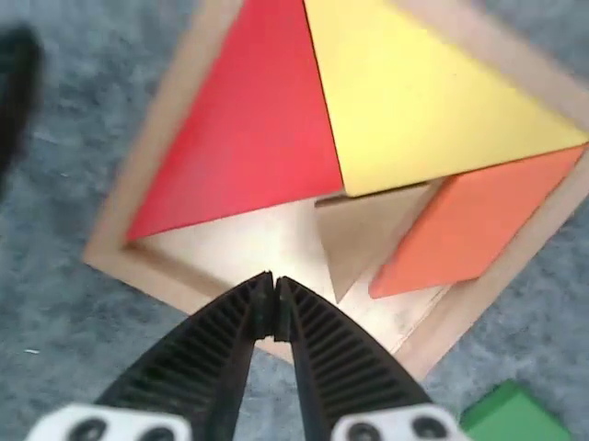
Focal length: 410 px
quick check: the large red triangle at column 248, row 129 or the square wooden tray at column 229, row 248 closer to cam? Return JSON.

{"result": "large red triangle"}

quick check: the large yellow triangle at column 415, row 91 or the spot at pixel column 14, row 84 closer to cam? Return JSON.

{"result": "spot at pixel column 14, row 84"}

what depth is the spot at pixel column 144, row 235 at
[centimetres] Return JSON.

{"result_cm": 12.8}

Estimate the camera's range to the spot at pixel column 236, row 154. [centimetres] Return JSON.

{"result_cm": 11.8}

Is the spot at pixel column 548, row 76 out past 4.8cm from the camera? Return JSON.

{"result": true}

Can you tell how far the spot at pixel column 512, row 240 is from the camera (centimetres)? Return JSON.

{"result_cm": 12.7}

